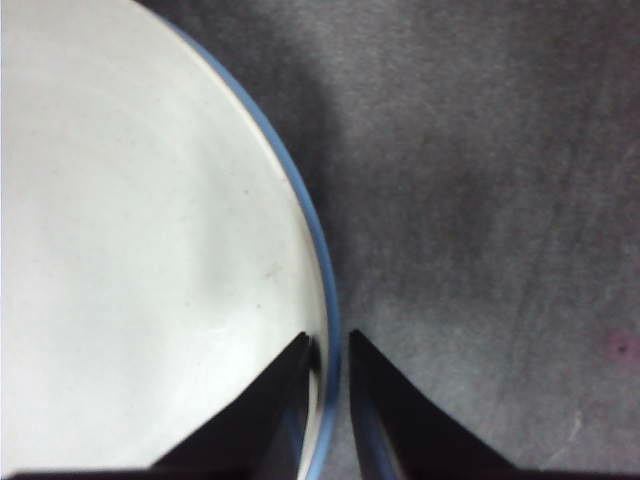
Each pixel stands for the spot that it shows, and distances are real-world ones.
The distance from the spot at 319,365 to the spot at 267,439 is 51 millimetres.
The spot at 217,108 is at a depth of 130 millimetres.
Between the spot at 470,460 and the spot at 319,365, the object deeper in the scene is the spot at 319,365.
